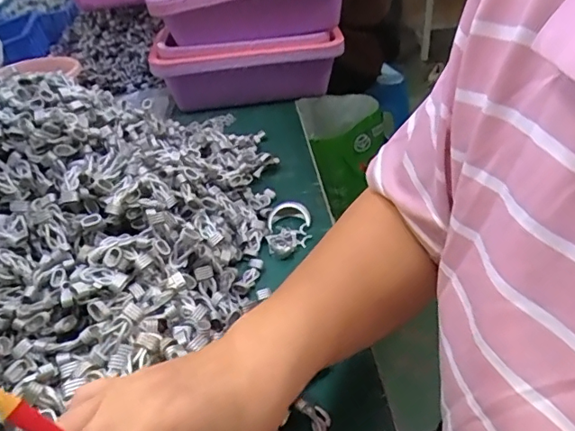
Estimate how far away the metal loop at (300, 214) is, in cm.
53.8
